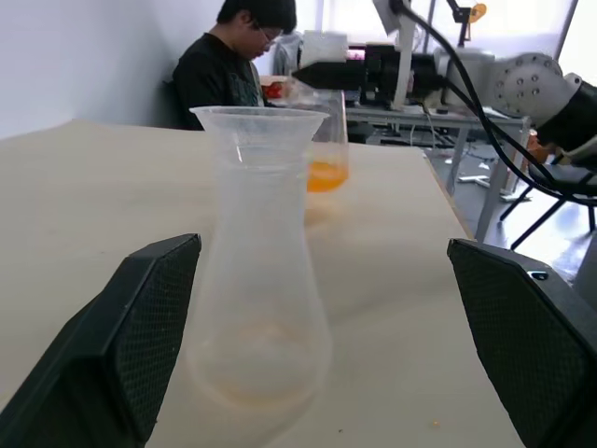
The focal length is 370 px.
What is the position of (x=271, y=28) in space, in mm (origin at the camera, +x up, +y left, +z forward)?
(548, 73, 1015)

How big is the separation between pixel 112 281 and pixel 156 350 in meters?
0.016

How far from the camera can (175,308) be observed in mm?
81

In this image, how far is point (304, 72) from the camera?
0.329 metres

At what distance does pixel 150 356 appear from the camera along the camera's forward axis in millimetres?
68

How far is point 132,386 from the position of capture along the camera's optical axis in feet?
0.203

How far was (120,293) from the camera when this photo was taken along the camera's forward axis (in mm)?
65

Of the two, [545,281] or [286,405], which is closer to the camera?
[545,281]

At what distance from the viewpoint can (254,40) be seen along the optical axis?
103.5 cm

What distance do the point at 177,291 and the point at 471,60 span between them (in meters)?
0.349

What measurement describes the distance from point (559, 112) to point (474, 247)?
331 millimetres

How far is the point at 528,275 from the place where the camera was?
71mm

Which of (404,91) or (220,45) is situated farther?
(220,45)

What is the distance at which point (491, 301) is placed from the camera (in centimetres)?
8.0

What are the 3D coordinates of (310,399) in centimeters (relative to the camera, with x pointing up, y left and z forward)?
(-9.7, -0.7, 20.4)

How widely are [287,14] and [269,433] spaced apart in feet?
3.476

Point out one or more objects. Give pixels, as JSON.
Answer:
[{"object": "seated person", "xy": [233, 65]}, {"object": "funnel", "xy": [258, 126]}]

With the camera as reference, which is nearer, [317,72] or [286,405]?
[286,405]
